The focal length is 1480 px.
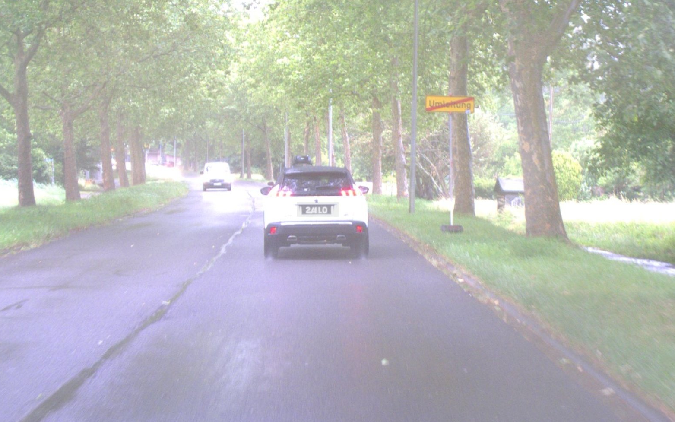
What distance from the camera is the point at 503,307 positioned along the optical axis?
1635cm

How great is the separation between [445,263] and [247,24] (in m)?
42.5

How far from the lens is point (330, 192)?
23.8 meters

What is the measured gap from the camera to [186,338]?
43.7 feet

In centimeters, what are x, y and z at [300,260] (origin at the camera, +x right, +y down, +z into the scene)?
(-60, 80, 2415)

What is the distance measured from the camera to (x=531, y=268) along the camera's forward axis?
61.7 ft

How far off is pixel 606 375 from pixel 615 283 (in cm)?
609

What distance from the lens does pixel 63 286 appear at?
19.5m

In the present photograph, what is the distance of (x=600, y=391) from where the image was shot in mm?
10201

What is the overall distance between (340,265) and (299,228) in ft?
3.42

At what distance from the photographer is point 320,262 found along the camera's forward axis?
78.1 feet

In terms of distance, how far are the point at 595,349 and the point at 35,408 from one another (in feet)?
15.2

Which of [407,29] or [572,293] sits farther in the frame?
[407,29]

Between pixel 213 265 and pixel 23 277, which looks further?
pixel 213 265

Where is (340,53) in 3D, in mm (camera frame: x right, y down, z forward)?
(162, -7217, 68365)

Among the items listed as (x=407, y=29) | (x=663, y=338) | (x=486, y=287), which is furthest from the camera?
(x=407, y=29)

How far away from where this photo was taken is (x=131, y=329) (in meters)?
14.0

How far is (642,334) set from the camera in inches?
477

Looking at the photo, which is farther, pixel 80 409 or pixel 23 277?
pixel 23 277

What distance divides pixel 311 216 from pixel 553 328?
1057cm

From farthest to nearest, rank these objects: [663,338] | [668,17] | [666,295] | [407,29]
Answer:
[407,29]
[668,17]
[666,295]
[663,338]

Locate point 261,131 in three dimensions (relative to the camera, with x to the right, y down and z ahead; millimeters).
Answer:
(-1226, -1278, 23925)

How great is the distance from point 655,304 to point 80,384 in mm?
6289
